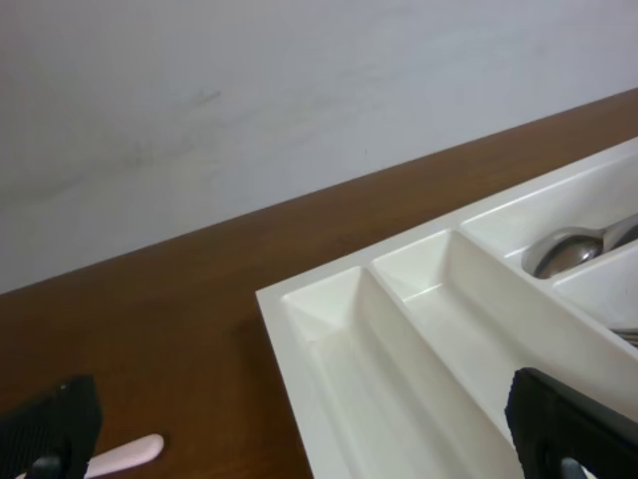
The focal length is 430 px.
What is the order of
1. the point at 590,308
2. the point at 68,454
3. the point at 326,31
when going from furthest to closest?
the point at 326,31, the point at 590,308, the point at 68,454

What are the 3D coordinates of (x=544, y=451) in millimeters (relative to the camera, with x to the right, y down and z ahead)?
(44, 41, 84)

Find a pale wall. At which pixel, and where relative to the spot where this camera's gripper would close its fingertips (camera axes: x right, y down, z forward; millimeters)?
(214, 121), offset (-132, -186, 461)

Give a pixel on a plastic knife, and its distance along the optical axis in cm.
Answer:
[126,454], 30.4 cm

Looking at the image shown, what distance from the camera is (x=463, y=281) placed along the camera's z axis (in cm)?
36.0

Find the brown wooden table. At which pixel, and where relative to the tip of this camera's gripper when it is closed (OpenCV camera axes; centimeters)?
[148, 351], offset (-16.0, 7.3, 31.2)

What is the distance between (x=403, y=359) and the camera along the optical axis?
0.31 m

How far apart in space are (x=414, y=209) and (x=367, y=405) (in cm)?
26.8

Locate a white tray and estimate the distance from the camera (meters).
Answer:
(339, 359), 0.335 meters

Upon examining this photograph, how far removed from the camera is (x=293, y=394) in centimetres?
25.7

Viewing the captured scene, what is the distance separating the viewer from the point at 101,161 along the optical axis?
0.55 metres

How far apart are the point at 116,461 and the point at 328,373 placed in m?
0.17

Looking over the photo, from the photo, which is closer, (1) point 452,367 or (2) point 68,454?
(2) point 68,454

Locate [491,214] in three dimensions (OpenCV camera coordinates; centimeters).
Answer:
(14.5, -2.1, 36.9)

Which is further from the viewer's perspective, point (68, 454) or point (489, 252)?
point (489, 252)

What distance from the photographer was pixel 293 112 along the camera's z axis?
0.57 m

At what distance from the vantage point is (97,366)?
0.41 meters

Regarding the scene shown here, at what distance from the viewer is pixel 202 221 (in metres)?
0.61

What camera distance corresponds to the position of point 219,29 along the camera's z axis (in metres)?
0.51

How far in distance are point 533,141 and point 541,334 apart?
0.37 meters

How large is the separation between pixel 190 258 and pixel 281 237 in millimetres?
122
